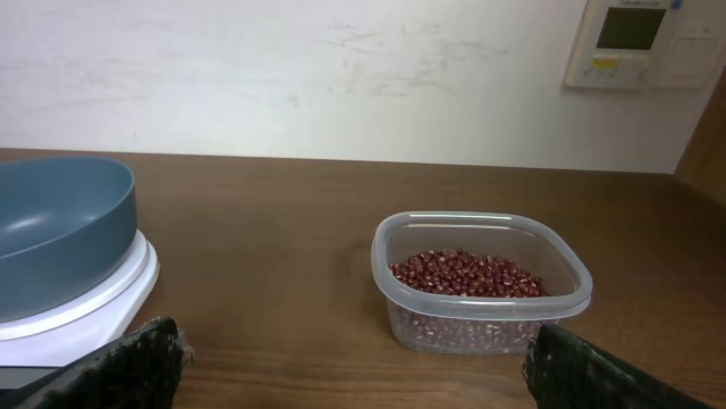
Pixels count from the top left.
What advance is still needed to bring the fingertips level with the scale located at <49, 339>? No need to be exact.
125mm.
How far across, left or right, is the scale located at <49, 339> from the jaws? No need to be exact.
Left 224mm.
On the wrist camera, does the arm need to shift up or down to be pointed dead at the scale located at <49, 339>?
Down.
